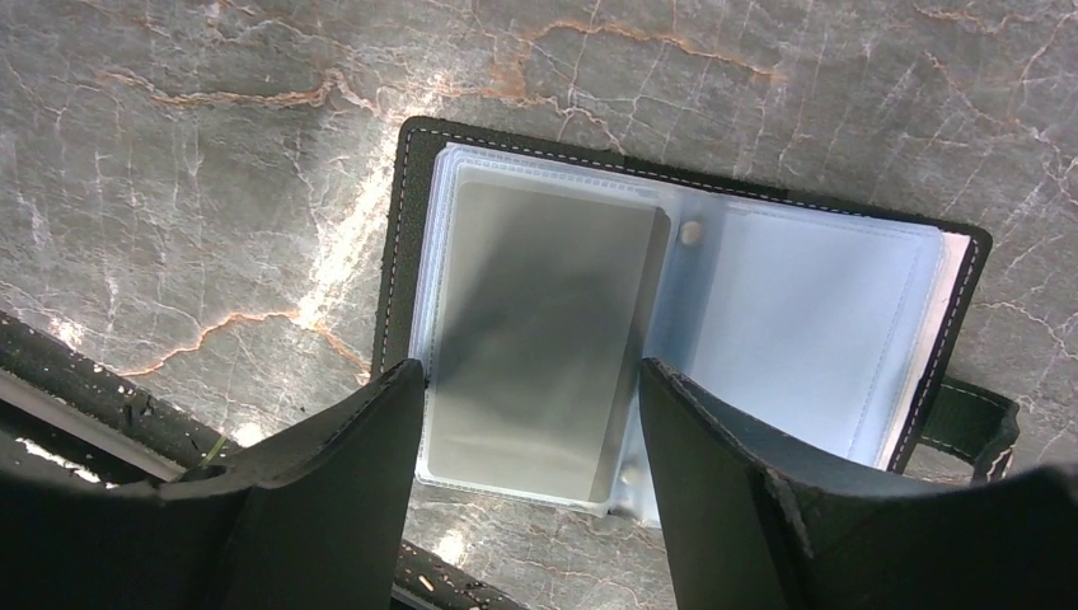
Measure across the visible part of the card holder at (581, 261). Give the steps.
True span ≈ 15.8 cm
Edge pixels: (382, 292), (929, 396)
Span in pixels = √((929 - 382)² + (396 - 292)²) = 557 px
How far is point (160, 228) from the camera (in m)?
0.154
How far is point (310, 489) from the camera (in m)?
0.074
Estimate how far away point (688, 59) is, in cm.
13.9
